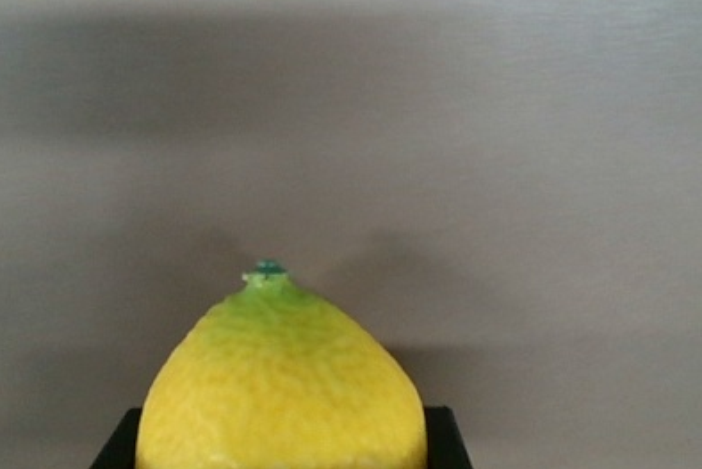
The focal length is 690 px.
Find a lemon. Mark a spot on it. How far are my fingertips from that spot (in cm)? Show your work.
Where the fingertips would meet: at (290, 434), depth ≈ 16.4 cm
Lemon: at (282, 437), depth ≈ 11.5 cm
Forward = object depth − fingertip depth = 11.5 − 16.4 = -4.9 cm
Right of the fingertips ≈ 0.2 cm
Down from the fingertips ≈ -1.7 cm
Total distance = √(forward² + right² + down²) = √((-4.9)² + 0.2² + (-1.7)²) = 5.2 cm
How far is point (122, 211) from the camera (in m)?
0.162
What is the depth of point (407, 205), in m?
0.159
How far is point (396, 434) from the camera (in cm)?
12.3
